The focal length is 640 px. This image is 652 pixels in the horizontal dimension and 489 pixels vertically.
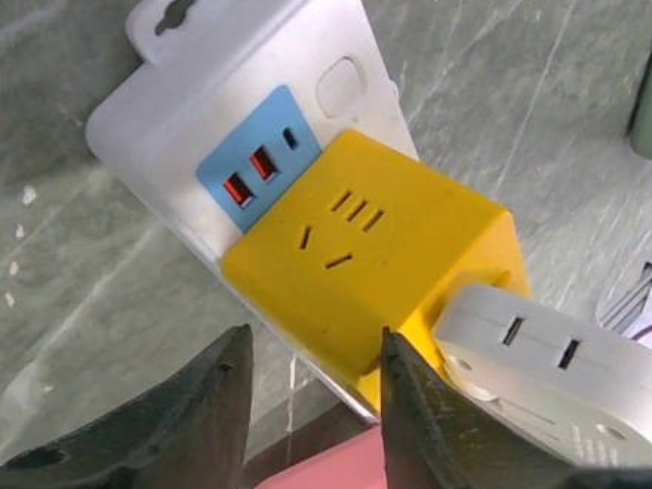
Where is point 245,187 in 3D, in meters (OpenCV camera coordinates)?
(-0.022, -0.015, 0.175)

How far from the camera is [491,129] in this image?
0.33 metres

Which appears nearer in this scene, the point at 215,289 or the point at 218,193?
the point at 218,193

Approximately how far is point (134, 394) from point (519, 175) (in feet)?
0.87

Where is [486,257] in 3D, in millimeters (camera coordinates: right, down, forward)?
(41, 3, 162)

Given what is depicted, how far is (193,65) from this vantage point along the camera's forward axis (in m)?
0.16

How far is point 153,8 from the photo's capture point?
0.542 ft

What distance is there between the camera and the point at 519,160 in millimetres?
377

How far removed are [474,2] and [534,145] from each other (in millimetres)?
129

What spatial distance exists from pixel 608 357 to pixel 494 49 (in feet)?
0.69

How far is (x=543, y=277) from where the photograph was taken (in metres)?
0.50

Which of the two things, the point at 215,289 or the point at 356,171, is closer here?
the point at 356,171

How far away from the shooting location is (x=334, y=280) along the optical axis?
0.16 meters

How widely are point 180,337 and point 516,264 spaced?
11.9 centimetres

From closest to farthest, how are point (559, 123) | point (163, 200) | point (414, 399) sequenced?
point (414, 399) → point (163, 200) → point (559, 123)

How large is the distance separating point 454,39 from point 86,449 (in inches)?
9.63

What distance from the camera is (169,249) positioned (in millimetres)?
208

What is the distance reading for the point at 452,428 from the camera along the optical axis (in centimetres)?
8.7

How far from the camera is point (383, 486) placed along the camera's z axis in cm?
29.1

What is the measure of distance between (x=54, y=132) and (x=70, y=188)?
0.054 ft

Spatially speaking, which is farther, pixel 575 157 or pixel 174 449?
pixel 575 157

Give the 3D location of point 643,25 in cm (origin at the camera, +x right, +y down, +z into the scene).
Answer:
(21.9, -15.0, 43.7)

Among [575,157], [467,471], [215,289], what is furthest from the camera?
[575,157]
